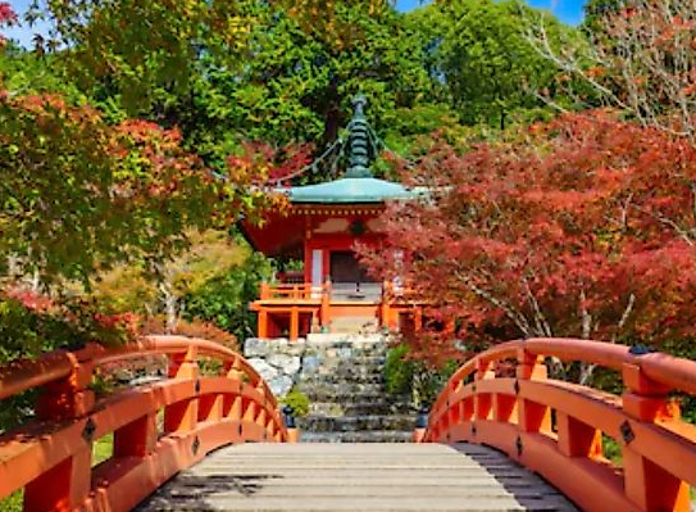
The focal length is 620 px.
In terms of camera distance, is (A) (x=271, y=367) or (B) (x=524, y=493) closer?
(B) (x=524, y=493)

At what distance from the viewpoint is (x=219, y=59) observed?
10.7 feet

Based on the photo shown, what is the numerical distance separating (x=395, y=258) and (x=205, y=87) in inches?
750

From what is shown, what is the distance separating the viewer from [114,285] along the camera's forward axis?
41.0 ft

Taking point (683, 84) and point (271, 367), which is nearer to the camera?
point (683, 84)

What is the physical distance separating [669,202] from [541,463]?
492 centimetres

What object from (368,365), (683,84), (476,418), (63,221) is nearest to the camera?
(63,221)

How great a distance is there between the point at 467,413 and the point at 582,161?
341 cm

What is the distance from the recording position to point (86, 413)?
2.62m

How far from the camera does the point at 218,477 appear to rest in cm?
379

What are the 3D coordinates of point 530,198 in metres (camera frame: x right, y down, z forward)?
(2.15, -0.68, 7.31)

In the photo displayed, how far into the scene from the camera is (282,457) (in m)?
4.81

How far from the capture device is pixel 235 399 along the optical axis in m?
5.87

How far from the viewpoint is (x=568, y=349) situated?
3463 millimetres

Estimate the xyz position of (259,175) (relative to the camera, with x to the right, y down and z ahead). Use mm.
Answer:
(-396, -362, 2842)

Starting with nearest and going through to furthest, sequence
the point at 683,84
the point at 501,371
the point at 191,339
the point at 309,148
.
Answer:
the point at 191,339
the point at 683,84
the point at 501,371
the point at 309,148

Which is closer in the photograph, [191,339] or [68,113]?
[68,113]

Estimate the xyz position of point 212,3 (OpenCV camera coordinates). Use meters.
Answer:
(-0.64, -1.19, 3.01)

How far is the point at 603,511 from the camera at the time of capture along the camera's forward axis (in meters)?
2.77

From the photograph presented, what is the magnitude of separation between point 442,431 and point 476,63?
79.0 ft

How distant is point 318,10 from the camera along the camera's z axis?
3.37m

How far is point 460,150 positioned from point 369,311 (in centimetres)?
586

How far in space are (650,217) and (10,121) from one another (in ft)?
24.2
